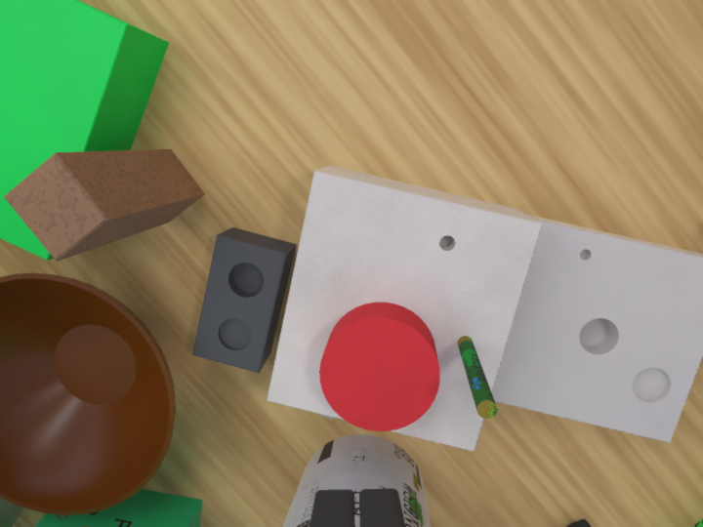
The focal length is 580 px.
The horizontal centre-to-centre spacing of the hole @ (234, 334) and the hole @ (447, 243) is 11 centimeters.
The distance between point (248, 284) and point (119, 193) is 8 centimeters.
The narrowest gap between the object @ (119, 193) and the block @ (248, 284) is 2 centimeters.
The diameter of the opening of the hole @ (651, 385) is 2 centimeters.
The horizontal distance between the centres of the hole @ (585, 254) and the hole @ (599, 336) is 4 centimeters.
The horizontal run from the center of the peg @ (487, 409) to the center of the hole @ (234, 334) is 11 centimeters.
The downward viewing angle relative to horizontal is 77°.
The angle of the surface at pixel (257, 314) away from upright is 90°.
